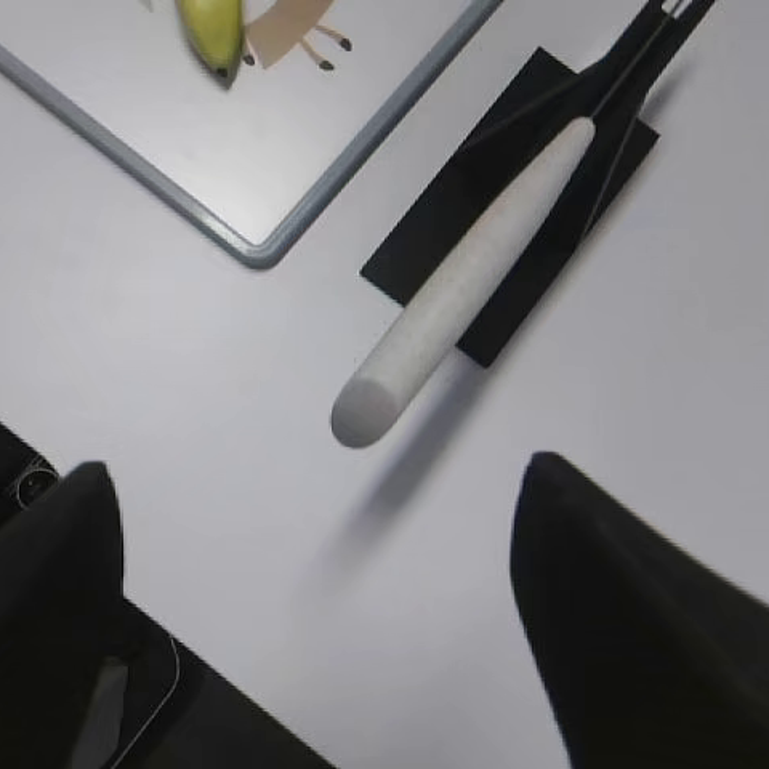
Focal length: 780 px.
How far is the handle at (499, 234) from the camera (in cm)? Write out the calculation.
True size: about 13.1 cm
Opposite edges: (341, 441), (589, 119)
Apparent size = sqrt((589 - 341)^2 + (441 - 119)^2) = 406 px
Depth = focal length * true size / apparent size = 780 * 13.1 / 406 = 25.2 cm
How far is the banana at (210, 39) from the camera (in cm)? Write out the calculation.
True size: about 2.5 cm
Opposite edges: (189, 39), (242, 39)
Apparent size = 242 - 189 = 53 px
Depth = focal length * true size / apparent size = 780 * 2.5 / 53 = 36.8 cm
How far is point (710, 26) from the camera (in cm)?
42.2
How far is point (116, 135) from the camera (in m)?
0.377
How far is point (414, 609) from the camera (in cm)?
35.6
